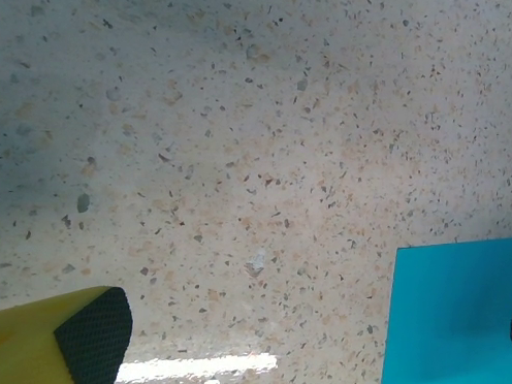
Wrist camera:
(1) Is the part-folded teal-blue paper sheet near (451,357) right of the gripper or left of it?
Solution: Confirmed: right.
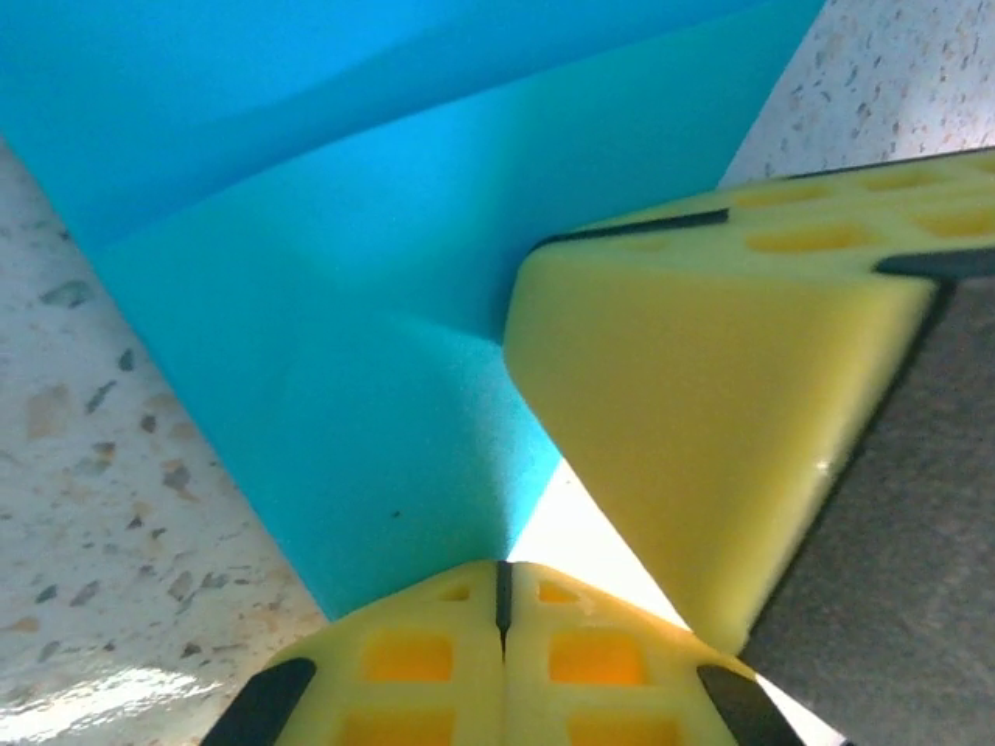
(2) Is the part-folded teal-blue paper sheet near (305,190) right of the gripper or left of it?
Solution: Confirmed: left.
